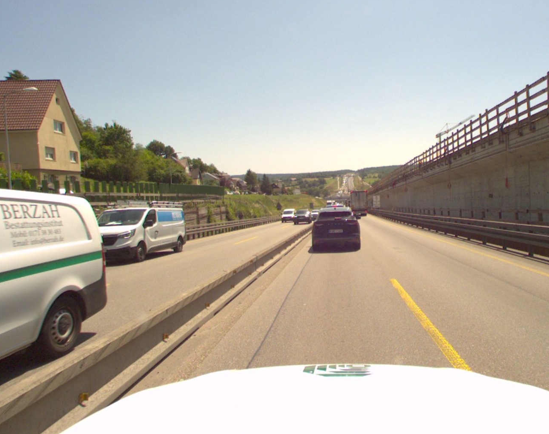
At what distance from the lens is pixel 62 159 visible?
43986mm

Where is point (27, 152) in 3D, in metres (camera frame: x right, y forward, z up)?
(-21.17, 39.75, 5.66)

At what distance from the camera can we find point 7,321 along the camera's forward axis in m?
4.20

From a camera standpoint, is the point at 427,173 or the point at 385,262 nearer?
the point at 385,262

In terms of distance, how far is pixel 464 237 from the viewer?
59.7 feet

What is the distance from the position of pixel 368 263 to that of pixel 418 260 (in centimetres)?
151

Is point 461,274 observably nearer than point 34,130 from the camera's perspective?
Yes

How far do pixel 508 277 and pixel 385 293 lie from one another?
300 cm

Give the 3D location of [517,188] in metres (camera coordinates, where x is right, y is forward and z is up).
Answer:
(12.28, 19.32, 1.41)

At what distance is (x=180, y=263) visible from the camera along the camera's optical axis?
46.4 ft

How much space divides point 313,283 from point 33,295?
5.24 metres

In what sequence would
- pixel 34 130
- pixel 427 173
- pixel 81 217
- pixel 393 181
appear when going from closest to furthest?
pixel 81 217 < pixel 427 173 < pixel 34 130 < pixel 393 181

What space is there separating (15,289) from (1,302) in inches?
8.8

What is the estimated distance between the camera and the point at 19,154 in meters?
39.8

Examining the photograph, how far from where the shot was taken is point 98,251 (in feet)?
18.5

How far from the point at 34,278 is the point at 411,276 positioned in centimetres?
682

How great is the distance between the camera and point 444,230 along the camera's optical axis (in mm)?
21376

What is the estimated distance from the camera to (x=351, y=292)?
741 cm

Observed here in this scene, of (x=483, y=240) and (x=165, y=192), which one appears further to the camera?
(x=165, y=192)

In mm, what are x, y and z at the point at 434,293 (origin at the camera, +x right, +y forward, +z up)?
(2789, 6862, -1305)

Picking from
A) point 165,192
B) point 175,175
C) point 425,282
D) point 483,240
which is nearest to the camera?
point 425,282

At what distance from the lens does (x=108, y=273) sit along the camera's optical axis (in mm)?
5863

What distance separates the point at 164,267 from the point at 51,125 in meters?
35.3
